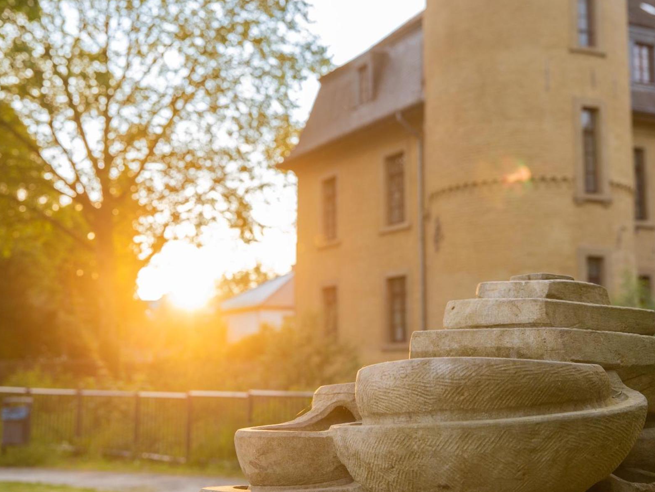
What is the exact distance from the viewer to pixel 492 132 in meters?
20.5

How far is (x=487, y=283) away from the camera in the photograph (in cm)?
381

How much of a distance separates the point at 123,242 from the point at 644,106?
54.6 feet

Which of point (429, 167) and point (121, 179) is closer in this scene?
point (429, 167)

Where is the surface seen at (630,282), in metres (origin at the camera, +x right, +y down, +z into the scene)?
(6.40, 0.77, 18.96)

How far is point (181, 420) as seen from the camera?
15681mm

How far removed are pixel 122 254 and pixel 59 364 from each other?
5121mm

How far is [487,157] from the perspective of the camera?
2056cm

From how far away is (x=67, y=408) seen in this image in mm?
17935

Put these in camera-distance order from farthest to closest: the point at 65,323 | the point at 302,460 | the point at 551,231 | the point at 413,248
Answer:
the point at 65,323 → the point at 413,248 → the point at 551,231 → the point at 302,460

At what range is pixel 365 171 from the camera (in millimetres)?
27112

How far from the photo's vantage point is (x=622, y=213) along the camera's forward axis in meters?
21.6

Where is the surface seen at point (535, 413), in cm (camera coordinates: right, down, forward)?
(66, 53, 287)

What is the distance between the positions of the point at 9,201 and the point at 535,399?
2557 cm

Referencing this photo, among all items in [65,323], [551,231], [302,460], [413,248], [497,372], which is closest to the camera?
[497,372]

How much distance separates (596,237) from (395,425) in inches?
745

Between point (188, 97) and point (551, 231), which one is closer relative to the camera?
point (551, 231)

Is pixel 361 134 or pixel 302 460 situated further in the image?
pixel 361 134

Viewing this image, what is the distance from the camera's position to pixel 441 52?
861 inches

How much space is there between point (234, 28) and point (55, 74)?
5031mm

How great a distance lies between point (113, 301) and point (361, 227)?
7485 millimetres

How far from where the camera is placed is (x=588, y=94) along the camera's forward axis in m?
21.2

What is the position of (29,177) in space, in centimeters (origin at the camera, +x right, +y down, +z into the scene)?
(-852, -195, 2607)
